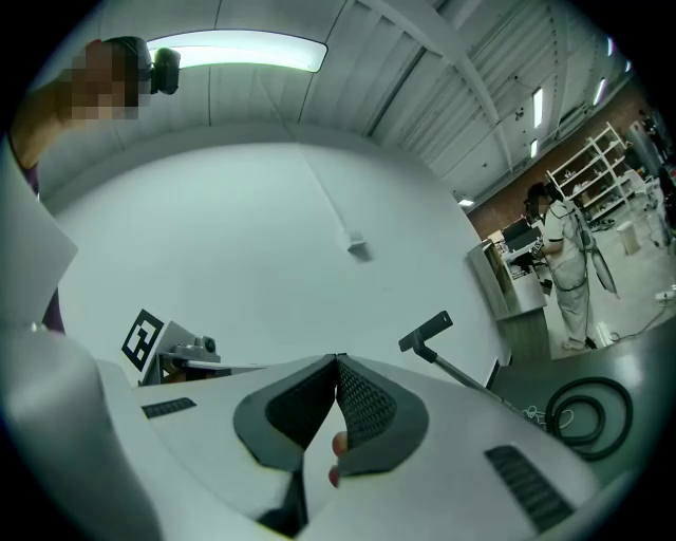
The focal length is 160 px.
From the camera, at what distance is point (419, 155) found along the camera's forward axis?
1.906 meters

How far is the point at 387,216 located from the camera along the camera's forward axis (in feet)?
2.989

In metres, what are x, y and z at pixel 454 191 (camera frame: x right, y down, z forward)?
(2.875, -1.972, 3.187)

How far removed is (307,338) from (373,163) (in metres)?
1.346

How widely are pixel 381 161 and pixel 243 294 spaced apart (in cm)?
148.3

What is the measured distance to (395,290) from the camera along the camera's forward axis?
0.718 m

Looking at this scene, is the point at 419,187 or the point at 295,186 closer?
the point at 295,186

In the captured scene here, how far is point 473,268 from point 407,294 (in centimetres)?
94.8

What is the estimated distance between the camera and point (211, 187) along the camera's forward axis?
22.42 inches

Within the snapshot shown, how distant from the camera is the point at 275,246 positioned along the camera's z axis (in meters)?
0.582

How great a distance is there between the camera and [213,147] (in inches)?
25.87

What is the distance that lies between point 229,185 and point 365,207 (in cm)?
71.3

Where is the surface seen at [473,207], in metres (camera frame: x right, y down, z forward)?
(4.027, -1.903, 3.717)

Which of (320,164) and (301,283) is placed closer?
(301,283)

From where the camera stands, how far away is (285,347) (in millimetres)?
467

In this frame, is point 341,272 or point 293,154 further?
point 293,154

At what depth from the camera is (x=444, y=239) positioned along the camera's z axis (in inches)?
43.23

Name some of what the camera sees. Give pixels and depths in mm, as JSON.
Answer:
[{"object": "nozzle", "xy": [426, 330], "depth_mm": 438}]
